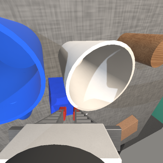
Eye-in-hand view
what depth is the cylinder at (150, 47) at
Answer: 14.3 centimetres
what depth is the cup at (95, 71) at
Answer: 15.0 centimetres
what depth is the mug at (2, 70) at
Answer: 11.7 centimetres
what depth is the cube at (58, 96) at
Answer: 14.1 centimetres
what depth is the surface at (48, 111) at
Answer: 22.5 centimetres
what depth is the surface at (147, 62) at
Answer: 15.5 centimetres
